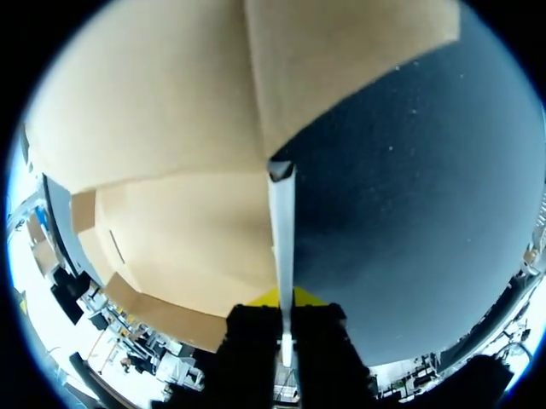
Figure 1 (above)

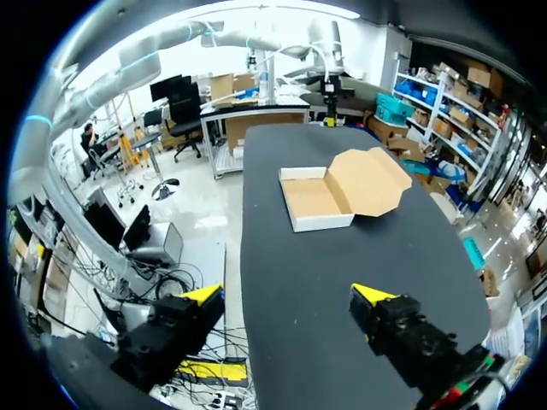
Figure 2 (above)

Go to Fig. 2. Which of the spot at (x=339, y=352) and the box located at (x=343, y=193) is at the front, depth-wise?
The spot at (x=339, y=352), I think.
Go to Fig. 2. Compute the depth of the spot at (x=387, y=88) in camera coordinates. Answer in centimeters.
Looks like 244.4 cm.
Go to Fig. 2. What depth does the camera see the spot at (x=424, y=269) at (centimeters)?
33.8 cm, roughly.
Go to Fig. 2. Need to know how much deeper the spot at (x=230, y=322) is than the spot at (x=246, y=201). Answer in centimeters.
35.8 cm more distance.
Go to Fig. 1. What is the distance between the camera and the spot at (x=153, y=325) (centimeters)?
Maybe 12.7 cm.
